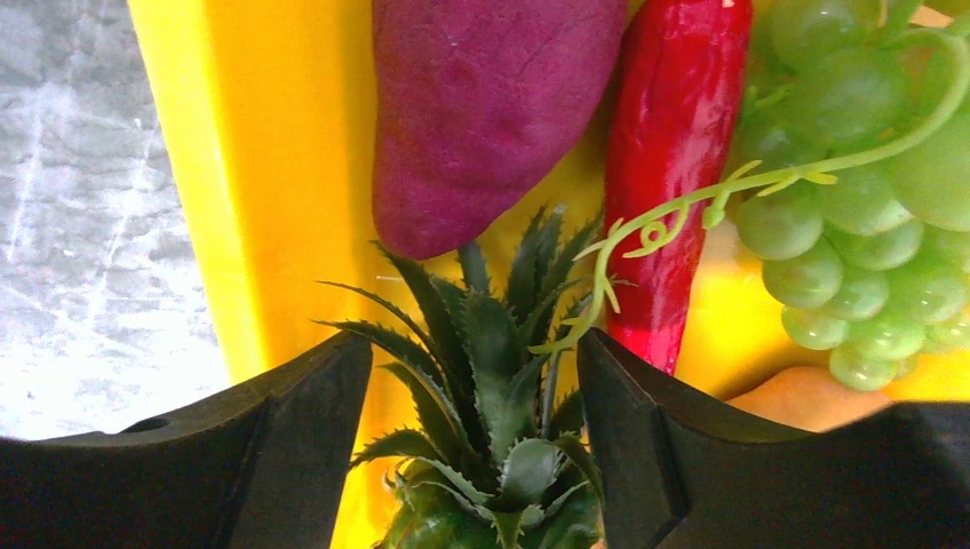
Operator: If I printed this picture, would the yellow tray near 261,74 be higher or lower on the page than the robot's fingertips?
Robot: higher
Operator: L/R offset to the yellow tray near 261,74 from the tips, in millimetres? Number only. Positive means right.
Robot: -35
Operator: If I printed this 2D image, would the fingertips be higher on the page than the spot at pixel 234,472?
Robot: yes
